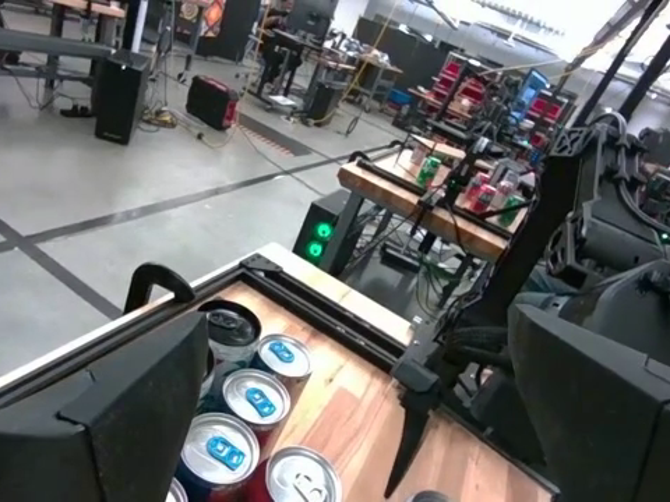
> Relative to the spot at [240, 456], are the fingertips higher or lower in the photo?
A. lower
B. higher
B
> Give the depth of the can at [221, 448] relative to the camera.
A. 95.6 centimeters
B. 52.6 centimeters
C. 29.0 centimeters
C
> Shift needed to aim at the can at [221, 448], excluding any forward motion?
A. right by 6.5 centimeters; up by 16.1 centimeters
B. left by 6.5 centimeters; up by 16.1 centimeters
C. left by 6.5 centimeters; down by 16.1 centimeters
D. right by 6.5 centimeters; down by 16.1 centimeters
C
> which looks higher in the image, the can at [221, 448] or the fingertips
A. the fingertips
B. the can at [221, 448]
A
